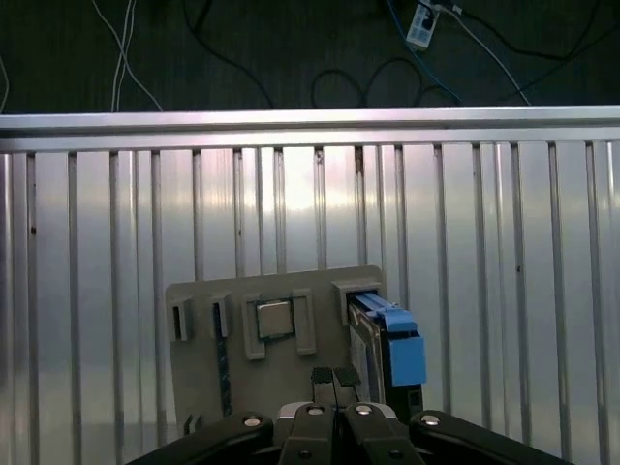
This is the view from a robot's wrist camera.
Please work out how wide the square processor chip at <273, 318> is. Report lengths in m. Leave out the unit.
0.031

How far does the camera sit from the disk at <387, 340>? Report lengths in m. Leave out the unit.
0.219

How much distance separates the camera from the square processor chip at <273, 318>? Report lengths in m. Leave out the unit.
0.356

